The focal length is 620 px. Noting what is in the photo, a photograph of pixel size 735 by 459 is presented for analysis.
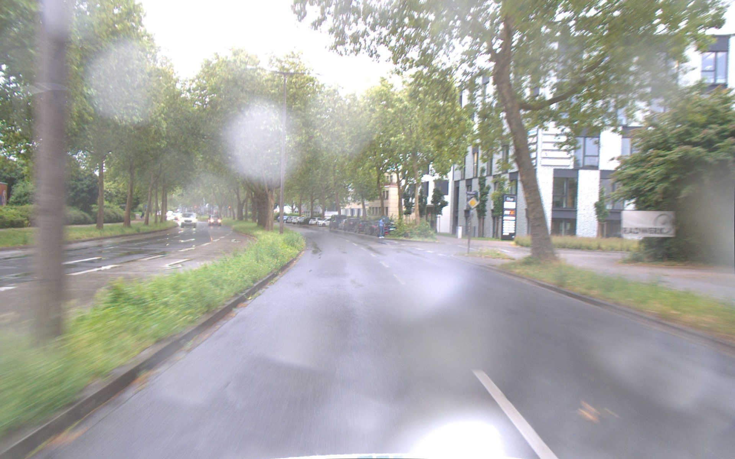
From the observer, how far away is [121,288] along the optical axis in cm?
826

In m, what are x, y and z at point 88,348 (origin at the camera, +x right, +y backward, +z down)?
(-2.56, -5.55, 1.05)

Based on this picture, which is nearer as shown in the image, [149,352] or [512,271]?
[149,352]

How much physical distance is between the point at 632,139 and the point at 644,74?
465 inches

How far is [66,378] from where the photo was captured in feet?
16.1

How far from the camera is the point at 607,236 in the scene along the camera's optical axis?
45.5m

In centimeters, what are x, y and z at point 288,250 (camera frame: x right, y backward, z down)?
(-328, -2398, 92)

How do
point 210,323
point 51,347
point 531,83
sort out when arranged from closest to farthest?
1. point 51,347
2. point 210,323
3. point 531,83

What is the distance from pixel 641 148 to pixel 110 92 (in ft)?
103

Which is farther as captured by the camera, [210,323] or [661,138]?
[661,138]

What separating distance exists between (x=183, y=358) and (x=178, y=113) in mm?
43109

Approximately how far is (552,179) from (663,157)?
91.4 ft

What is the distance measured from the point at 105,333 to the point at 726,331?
807 centimetres

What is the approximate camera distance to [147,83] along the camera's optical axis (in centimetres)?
4117

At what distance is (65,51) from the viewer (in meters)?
5.73

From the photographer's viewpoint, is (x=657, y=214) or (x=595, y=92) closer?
(x=595, y=92)

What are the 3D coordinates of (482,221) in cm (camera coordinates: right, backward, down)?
(1059, -5977, -38)

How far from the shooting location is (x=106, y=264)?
19.4 metres

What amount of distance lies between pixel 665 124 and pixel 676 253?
612cm

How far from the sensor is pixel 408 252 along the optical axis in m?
29.0

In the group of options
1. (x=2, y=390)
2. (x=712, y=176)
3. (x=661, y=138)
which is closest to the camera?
(x=2, y=390)

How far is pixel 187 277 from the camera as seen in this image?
1137 centimetres

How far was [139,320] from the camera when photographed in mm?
7404
